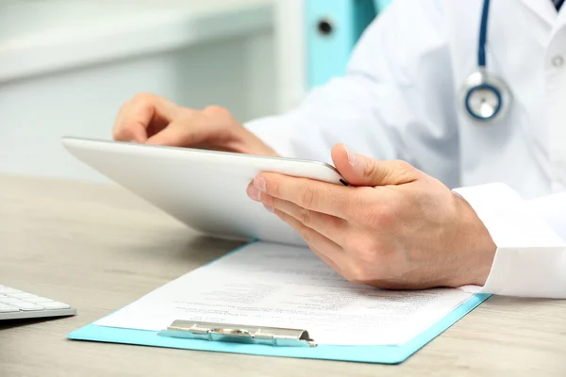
Grasp planning: width of the stethoscope chest piece at (485, 97) (m)? Leave out the unit.
0.044
Camera distance of the metal clipboard clip (m)? Leave out the unit.
0.854
Can you tell how far the stethoscope chest piece at (485, 97) is from the camera (m)? Leave out the unit.
1.261
Out of the blue clipboard at (276, 350) and the white tablet computer, which is closer in?
blue clipboard
